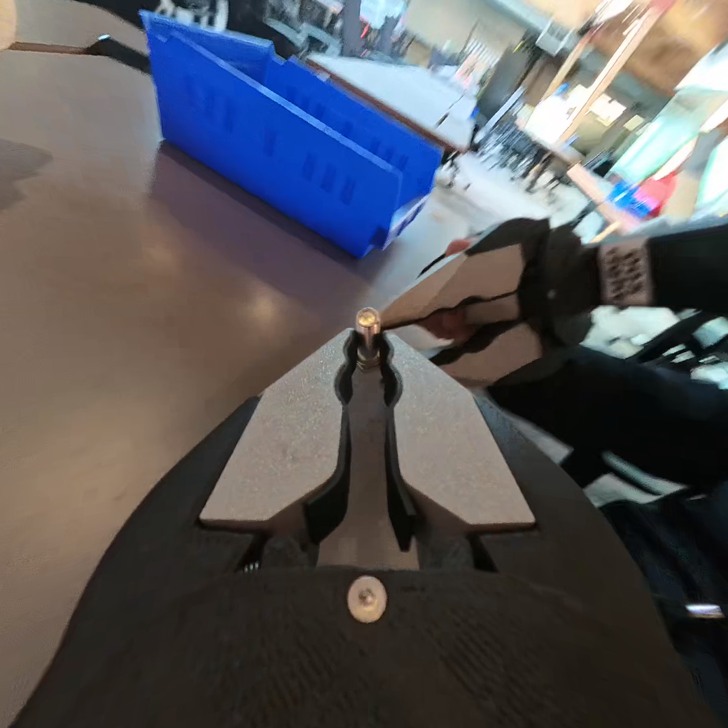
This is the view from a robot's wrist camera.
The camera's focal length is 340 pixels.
Question: Depth of the blue bin at (281,137) from the viewer in centimeters? Return JSON.
Answer: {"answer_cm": 32.6}

Question: i need the depth for the brown tabletop at (99,311)
(Unit: centimeters) Return JSON.
Answer: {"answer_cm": 21.5}

Question: How far off is pixel (322,495) from whoever took this picture in centimeters? Return JSON.
Answer: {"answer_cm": 6.9}

Question: I'd like the distance from the camera to pixel (32,363). (Unit: centimeters) Return JSON.
Answer: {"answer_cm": 18.0}

Question: Depth check: which is nearer the camera, pixel (643,15) or the bolt at (367,333)? Return JSON.
Answer: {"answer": "bolt at (367,333)"}

Question: how far behind pixel (70,283), depth-wise, is pixel (704,317) in centimeters? Return JSON.
Answer: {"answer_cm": 147.8}

